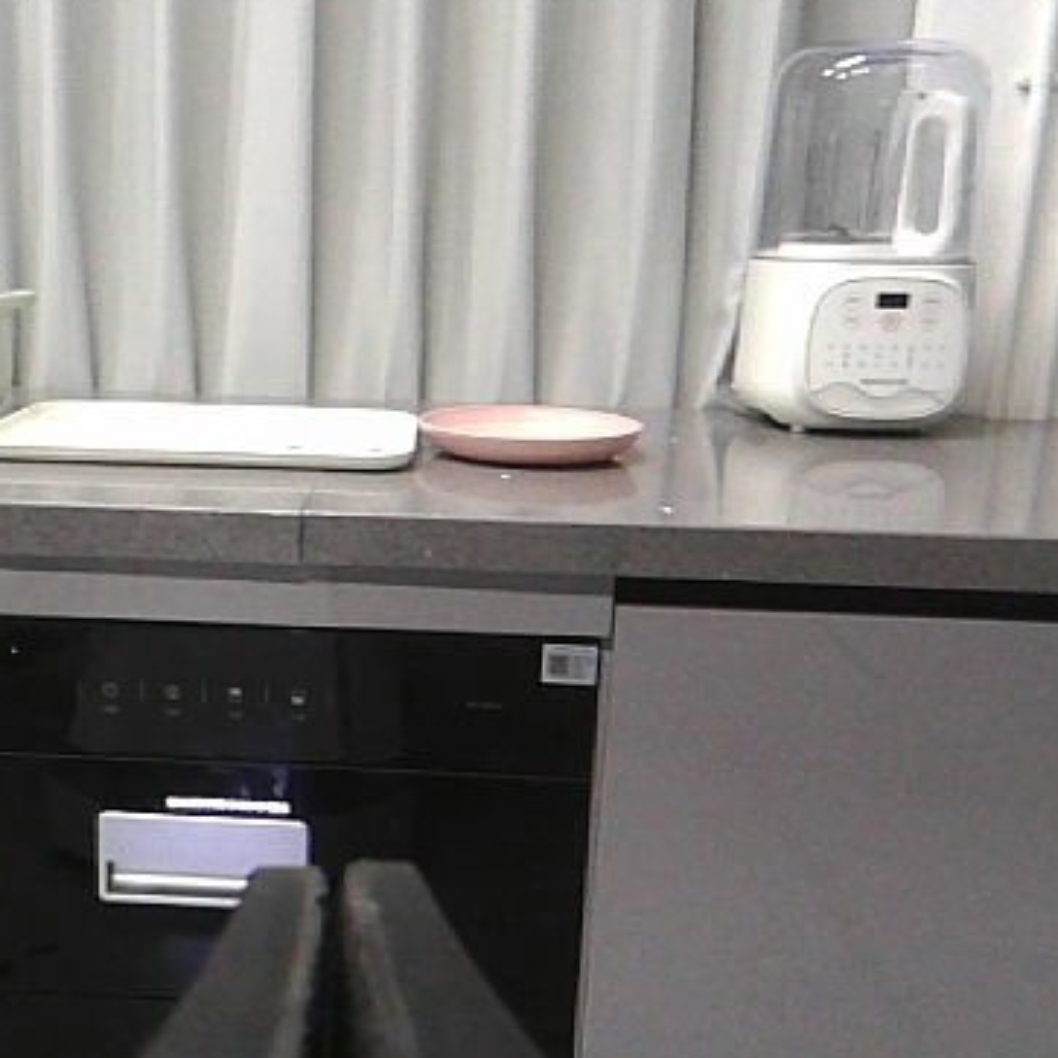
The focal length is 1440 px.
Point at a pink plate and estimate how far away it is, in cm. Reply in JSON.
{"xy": [459, 435], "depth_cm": 123.1}
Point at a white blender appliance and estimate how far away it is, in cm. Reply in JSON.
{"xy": [858, 275], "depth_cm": 137.0}
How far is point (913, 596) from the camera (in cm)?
102.5
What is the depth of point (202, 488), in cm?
111.2
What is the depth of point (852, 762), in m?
1.06
